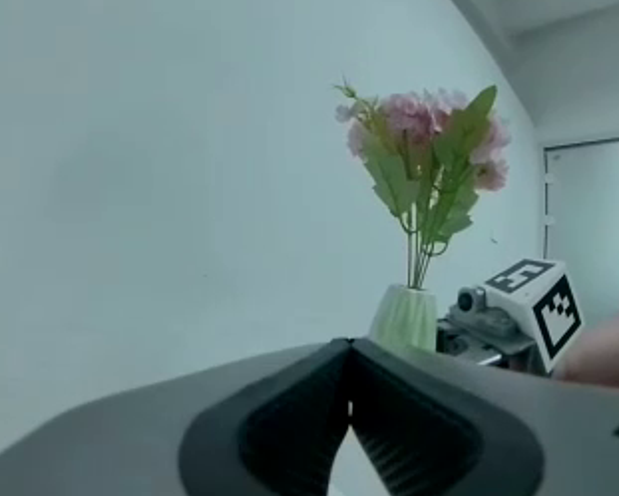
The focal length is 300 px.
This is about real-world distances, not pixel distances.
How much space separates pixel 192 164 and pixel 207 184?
0.158 ft

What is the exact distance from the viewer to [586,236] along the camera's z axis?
5.414 feet

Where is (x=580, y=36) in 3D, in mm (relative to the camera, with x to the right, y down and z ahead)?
(2307, -1718, 1550)

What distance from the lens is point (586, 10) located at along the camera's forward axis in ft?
4.492

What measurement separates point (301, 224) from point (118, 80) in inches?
18.46

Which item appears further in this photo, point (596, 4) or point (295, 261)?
point (596, 4)

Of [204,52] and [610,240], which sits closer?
[204,52]

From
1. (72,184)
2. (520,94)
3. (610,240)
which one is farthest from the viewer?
(520,94)

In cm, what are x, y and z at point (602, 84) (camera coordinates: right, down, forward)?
(228.5, -118.6, 147.7)

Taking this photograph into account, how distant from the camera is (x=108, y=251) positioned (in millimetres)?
469

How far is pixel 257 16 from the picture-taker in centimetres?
56.0

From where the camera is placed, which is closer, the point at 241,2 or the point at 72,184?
the point at 72,184

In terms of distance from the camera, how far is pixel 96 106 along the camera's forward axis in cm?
42.3

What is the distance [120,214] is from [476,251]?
1.296 metres

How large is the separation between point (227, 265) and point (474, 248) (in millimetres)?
1068

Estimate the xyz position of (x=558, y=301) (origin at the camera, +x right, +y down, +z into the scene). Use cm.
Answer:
(19.5, 5.1, 19.6)

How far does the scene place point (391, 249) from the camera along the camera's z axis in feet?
2.862

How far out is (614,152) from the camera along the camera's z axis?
149.0 cm

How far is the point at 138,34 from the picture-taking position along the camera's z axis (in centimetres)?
43.6

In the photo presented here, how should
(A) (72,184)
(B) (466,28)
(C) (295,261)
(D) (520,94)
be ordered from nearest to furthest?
(A) (72,184), (C) (295,261), (B) (466,28), (D) (520,94)

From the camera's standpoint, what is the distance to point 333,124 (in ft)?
2.348

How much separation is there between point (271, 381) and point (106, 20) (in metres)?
0.645

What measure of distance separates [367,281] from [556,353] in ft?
2.067
